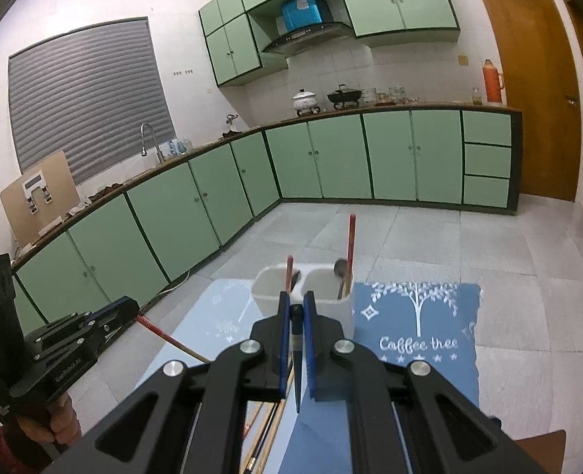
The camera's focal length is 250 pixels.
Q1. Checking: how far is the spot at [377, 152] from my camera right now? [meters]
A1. 1.685 meters

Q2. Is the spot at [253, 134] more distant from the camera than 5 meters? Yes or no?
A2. no

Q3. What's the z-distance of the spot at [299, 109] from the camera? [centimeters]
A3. 203.2 centimeters

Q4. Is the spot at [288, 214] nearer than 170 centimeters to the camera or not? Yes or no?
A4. no

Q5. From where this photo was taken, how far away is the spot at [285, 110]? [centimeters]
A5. 245.1 centimeters

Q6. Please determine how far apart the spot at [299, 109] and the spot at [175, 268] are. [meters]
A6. 1.691 meters

